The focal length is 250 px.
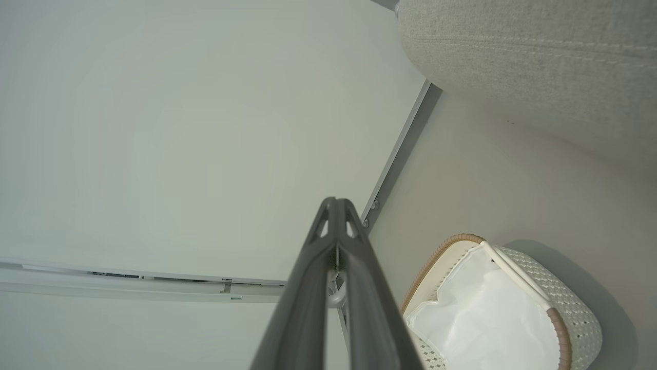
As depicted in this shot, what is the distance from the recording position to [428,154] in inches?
28.82

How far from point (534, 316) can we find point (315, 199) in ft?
1.932

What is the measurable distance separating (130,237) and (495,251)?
0.931 metres

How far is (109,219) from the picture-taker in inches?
27.92

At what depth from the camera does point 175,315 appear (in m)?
0.717

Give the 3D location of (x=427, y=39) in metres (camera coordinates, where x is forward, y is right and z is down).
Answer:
(0.294, 0.118, -0.171)

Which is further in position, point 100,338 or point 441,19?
point 100,338

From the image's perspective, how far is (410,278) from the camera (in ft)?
2.314

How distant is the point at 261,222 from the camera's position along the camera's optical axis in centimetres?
82.6

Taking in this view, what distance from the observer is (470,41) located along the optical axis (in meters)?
0.226

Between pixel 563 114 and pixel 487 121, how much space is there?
42.9 cm

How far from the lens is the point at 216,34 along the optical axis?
1.781 ft

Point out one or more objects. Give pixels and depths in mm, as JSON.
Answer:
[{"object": "basket", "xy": [569, 308], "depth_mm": 293}, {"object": "seat", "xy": [539, 67], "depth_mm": 174}]

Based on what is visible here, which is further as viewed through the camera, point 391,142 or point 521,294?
point 391,142

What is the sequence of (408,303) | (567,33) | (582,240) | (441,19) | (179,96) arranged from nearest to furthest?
(567,33)
(441,19)
(582,240)
(408,303)
(179,96)

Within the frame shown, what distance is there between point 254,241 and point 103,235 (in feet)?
1.443

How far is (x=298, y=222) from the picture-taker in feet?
2.803

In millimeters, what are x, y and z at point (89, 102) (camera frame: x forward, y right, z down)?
(550, -541, -186)
